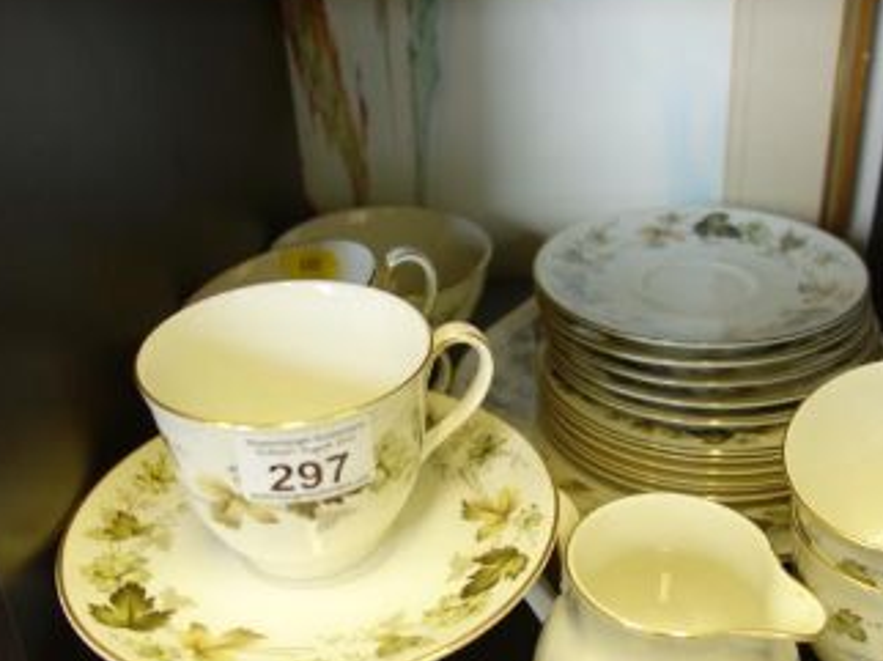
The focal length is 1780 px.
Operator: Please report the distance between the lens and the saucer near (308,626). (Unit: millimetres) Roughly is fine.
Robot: 527
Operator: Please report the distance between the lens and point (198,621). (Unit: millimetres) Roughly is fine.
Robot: 525
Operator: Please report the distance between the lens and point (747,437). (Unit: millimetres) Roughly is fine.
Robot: 619
